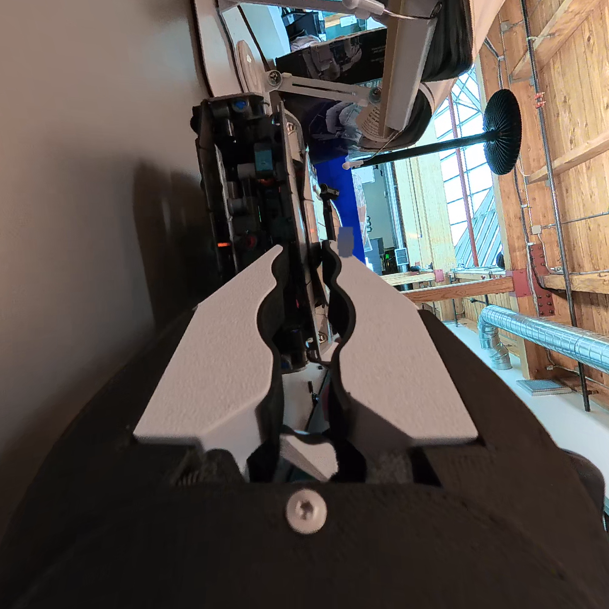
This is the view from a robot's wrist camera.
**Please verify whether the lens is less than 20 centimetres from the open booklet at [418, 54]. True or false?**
False

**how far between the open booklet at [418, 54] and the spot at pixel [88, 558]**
Around 35.7 centimetres

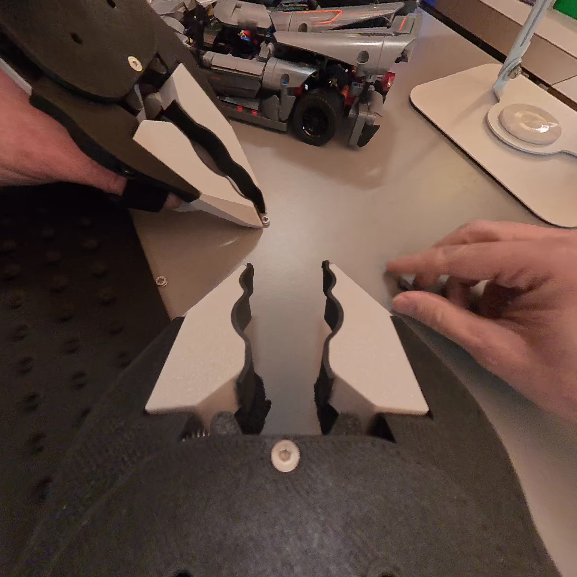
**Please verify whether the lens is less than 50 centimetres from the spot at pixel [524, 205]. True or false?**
True

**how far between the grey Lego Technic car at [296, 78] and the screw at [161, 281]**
Around 20.5 centimetres

